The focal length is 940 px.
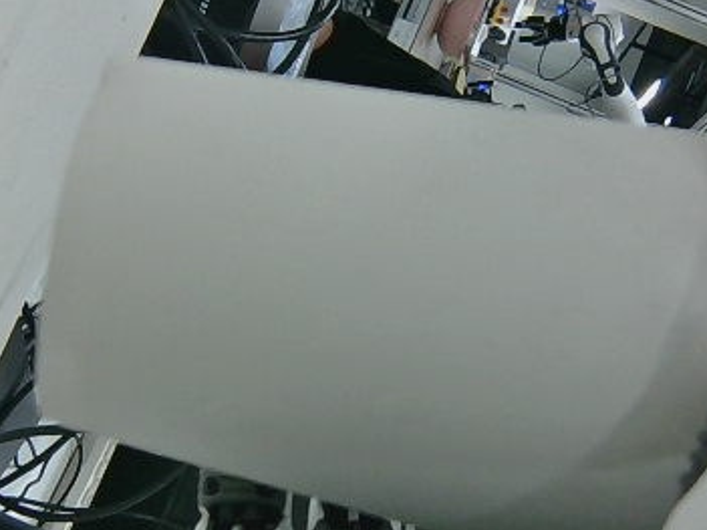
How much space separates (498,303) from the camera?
103mm

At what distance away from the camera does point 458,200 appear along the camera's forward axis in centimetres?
10.7

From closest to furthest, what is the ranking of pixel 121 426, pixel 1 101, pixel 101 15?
pixel 121 426, pixel 1 101, pixel 101 15

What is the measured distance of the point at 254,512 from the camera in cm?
14.1

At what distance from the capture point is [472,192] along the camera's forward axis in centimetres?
10.8

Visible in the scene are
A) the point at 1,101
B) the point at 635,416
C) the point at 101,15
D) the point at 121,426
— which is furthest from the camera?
the point at 101,15

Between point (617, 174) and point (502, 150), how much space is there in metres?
0.01

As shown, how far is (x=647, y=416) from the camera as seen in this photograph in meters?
0.10

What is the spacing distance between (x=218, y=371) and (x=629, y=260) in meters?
0.05

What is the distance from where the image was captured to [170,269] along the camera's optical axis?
110 mm

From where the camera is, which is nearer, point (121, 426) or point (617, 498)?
point (617, 498)

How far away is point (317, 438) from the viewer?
11.2cm

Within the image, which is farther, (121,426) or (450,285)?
(121,426)

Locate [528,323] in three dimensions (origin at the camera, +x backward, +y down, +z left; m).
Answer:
(-0.102, 0.006, -0.019)

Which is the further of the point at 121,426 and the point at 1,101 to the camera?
the point at 1,101

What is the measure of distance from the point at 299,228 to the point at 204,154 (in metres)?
0.01

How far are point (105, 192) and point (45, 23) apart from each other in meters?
0.28

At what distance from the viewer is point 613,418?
3.99 inches

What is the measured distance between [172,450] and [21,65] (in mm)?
268

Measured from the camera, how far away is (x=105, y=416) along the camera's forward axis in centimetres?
12.8

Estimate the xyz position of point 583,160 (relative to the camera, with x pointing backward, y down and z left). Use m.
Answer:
(-0.110, -0.012, -0.027)

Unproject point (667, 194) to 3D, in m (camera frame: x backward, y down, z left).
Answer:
(-0.106, -0.008, -0.035)
